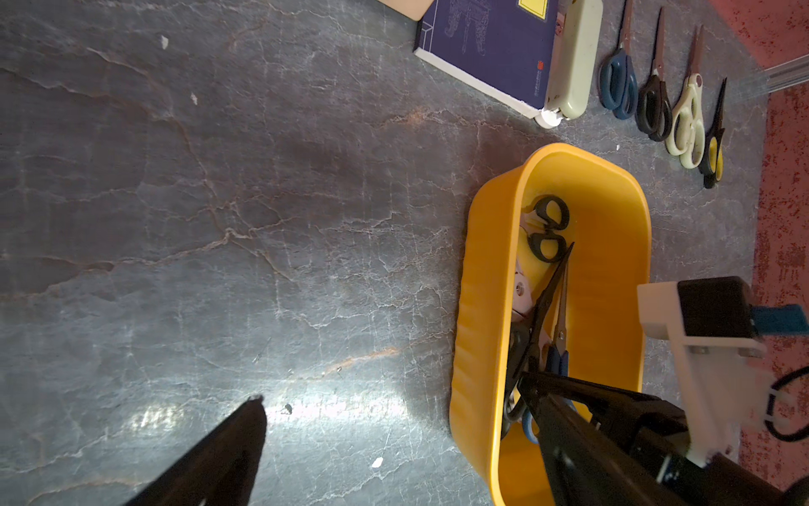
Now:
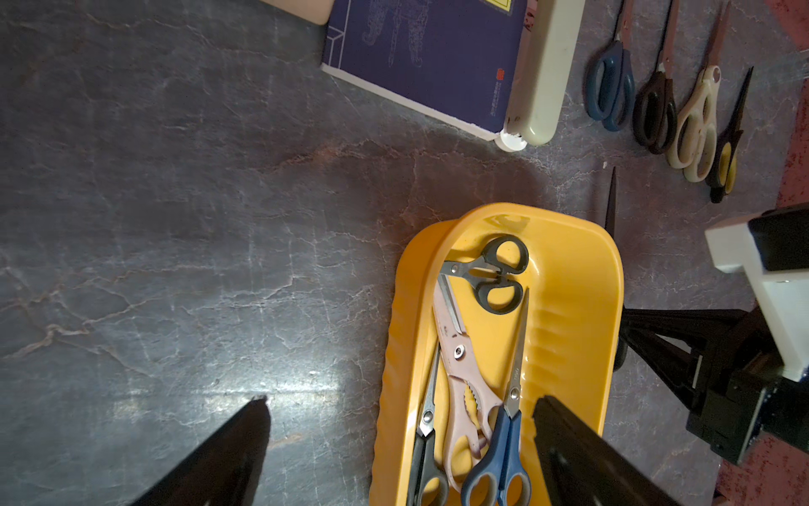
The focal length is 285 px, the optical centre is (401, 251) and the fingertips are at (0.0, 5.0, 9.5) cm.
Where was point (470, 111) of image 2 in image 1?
[519, 91]
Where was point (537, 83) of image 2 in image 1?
[572, 69]
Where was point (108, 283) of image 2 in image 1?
[267, 200]
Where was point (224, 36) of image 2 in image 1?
[352, 24]
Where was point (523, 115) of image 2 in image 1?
[562, 93]
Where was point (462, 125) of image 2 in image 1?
[513, 102]
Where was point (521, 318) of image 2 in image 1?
[564, 270]
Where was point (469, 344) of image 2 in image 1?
[526, 283]
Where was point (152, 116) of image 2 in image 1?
[304, 77]
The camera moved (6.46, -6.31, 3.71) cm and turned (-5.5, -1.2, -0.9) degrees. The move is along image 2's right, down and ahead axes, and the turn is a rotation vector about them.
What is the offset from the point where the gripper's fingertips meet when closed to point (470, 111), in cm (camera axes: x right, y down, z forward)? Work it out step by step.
Same point in image 1: (519, 91)
Lens distortion: small
Corrected for the turn = (519, 91) rotated by (5.5, 1.2, 0.9) degrees = (537, 53)
Parallax in x = 537 - 470 = 67 px
Pixels from centre = 537 - 401 = 136 px
Depth = (focal length * move right - pixels from centre * move ahead) / parallax = (285 * 6.46 - 136 * 3.71) / 67 = (1841.1 - 504.56) / 67 = 1336.54 / 67 = 19.9 cm
Right of the camera ~ 4.8 cm
Down from the camera ~ -9.2 cm
From the fingertips = (right, down, depth) - fingertips = (4.8, -9.2, 19.9) - (0.0, 5.0, 9.5) = (4.8, -14.2, 10.4) cm
If I closed now, would that point be between the fingertips? no
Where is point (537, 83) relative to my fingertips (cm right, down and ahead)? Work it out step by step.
Same point in image 1: (572, 69)
Lens distortion: small
Corrected for the turn = (572, 69) rotated by (5.5, 1.2, 0.9) degrees = (596, 28)
Parallax in x = 596 - 537 = 59 px
Pixels from centre = 596 - 401 = 195 px
Depth = (focal length * move right - pixels from centre * move ahead) / parallax = (285 * 6.46 - 195 * 3.71) / 59 = (1841.1 - 723.45) / 59 = 1117.65 / 59 = 18.9 cm
Right of the camera ~ 9.1 cm
Down from the camera ~ -10.4 cm
From the fingertips = (right, down, depth) - fingertips = (9.1, -10.4, 18.9) - (0.0, 5.0, 9.5) = (9.1, -15.4, 9.4) cm
If I closed now, would that point be between the fingertips? no
